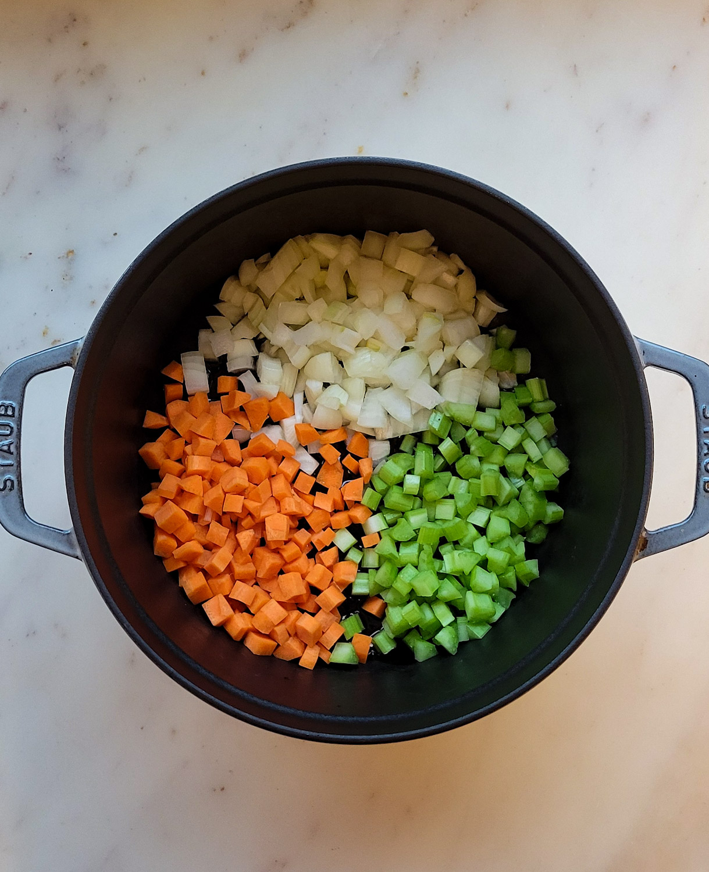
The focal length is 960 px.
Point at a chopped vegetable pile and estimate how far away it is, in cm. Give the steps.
Location: (352, 454)
Edge pixels: (324, 660), (380, 235)
Apparent size = √((380 - 324)² + (660 - 235)²) = 429 px
Physical size ≈ 21.6 cm
Depth = focal length × physical size / apparent size = 960 × 21.6 / 429 = 48.3 cm
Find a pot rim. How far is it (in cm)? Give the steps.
Location: (151, 624)
Edge pixels: (264, 728), (452, 170)
Apparent size = √((452 - 264)² + (728 - 170)²) = 589 px
Physical size ≈ 24.8 cm
Depth = focal length × physical size / apparent size = 960 × 24.8 / 589 = 40.4 cm
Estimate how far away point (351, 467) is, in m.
0.483
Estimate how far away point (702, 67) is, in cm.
49.6
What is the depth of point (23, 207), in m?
0.491
